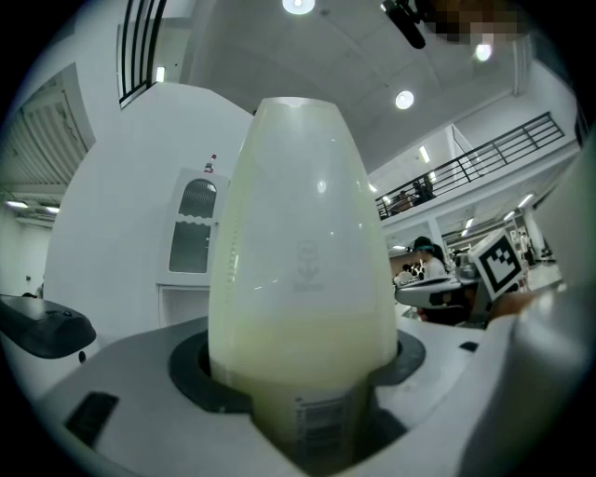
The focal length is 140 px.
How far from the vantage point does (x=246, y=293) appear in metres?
0.07

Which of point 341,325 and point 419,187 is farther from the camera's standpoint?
point 419,187

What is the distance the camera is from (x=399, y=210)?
4.07 metres

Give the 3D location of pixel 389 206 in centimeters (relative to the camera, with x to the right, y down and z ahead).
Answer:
(307.9, -107.0, 429.8)

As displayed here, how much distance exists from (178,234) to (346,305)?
2.586 feet

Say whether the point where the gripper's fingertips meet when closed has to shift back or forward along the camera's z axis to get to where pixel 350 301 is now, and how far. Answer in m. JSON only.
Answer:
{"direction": "back", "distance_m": 0.042}

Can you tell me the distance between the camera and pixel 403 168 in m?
4.01

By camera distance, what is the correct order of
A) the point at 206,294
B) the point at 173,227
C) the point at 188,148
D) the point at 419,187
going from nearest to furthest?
the point at 173,227
the point at 206,294
the point at 188,148
the point at 419,187

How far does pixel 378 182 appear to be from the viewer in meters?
4.60

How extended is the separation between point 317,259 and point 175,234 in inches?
30.45

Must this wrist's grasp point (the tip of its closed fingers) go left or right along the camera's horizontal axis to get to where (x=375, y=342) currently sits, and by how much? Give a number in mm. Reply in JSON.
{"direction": "right", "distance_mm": 33}

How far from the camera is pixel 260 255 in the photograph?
7.3 centimetres

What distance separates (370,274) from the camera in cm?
7.3

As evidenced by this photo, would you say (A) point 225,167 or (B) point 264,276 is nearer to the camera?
(B) point 264,276

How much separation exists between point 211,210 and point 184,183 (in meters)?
0.23

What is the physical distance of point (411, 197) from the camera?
384.7 cm

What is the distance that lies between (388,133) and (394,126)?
29.6 centimetres

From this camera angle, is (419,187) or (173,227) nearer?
(173,227)

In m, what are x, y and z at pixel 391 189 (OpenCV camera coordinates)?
(3.278, -1.720, 4.379)

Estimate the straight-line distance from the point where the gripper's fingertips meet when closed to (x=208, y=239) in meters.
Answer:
0.71

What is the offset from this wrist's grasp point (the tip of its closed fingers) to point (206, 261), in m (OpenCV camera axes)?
(-0.464, 0.063, 0.491)

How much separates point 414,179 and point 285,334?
538.1 cm

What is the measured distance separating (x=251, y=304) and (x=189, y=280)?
0.69m

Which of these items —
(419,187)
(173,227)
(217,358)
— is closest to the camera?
(217,358)

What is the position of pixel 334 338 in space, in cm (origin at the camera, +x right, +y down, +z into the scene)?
(1.7, 5.1, 6.1)

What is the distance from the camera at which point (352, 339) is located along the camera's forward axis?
6.1 cm

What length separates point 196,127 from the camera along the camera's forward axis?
3.257 feet
